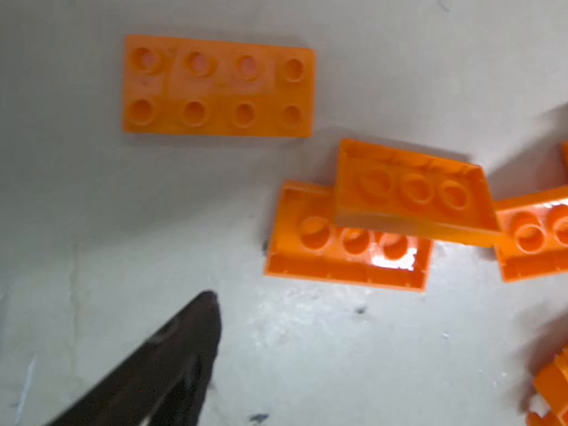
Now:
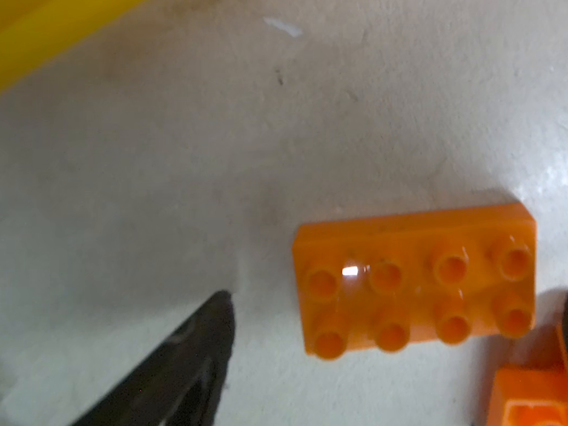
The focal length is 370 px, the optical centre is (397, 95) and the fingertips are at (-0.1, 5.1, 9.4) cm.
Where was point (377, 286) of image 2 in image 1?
[188, 77]
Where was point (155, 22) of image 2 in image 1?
out of view
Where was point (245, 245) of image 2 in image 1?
[88, 41]
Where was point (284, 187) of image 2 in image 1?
[127, 6]
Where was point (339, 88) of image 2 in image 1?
out of view
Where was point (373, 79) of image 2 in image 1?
out of view
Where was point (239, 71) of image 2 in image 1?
out of view
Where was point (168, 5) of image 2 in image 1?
out of view
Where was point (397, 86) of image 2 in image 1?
out of view
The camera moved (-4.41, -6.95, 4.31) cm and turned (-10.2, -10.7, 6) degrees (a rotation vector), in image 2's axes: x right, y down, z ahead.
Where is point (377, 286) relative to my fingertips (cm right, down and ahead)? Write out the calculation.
In image 1: (188, 77)
Lens distortion: small
With the camera's turn undone = (188, 77) rotated by (10.2, 10.7, -6) degrees = (264, 31)
Parallax in y = 31 - 286 = -255 px
Pixels from centre = 31 - 95 = -64 px
Depth = (focal length · move down - pixels from centre · move ahead) / parallax = (370 · (-6.95) - (-64) · 4.31) / (-255) = (-2571.5 - (-275.84)) / (-255) = -2295.66 / (-255) = 9.0 cm
Right of the camera ≈ -0.5 cm
Down from the camera ≈ 4.4 cm
Offset = (right, down, depth) - fingertips = (-0.5, 4.4, 9.0) - (-0.1, 5.1, 9.4) = (-0.4, -0.7, -0.4) cm
Is that point where the fingertips would close? yes
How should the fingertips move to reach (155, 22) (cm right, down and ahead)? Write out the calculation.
In image 1: out of view, so can't triangulate
Depth by eye ≈ 8.9 cm
Right of the camera ≈ -5.8 cm
Down from the camera ≈ -1.6 cm
Offset = (right, down, depth) - fingertips = (-5.8, -1.6, 8.9) - (-0.1, 5.1, 9.4) = (-5.7, -6.7, -0.5) cm
Is that point where the fingertips would close? no
